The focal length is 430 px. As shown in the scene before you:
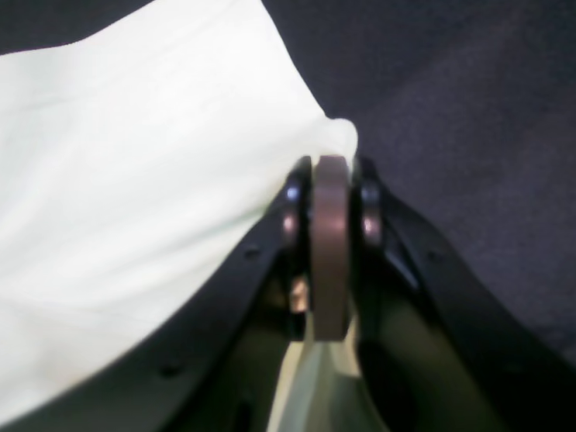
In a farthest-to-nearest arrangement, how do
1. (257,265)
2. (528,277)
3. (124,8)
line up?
(124,8) → (528,277) → (257,265)

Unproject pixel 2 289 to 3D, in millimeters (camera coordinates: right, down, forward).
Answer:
(-102, 27, 167)

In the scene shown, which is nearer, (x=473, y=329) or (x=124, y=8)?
(x=473, y=329)

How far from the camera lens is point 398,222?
0.090m

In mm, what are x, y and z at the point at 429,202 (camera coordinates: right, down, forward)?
(54, -5, 157)

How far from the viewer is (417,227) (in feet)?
0.292

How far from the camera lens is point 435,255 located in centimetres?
8.0

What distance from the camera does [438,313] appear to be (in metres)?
0.066

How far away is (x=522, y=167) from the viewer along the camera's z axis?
150mm

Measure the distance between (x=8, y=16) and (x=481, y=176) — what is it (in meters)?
0.222

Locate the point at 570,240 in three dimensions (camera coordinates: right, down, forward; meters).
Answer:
(0.103, 0.009, 0.143)

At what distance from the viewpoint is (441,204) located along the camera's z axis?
0.510ft

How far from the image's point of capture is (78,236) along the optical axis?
164 millimetres

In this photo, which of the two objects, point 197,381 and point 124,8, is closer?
point 197,381

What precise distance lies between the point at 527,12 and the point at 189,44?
137 mm

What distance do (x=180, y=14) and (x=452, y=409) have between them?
7.28 inches

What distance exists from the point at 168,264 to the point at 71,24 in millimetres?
126

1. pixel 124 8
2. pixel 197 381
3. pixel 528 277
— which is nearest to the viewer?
pixel 197 381

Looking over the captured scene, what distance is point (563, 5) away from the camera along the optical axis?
151 millimetres

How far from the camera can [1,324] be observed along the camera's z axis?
0.164 m

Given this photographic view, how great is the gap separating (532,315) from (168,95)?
0.163 metres

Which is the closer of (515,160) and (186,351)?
(186,351)

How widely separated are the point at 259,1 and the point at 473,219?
12.5cm
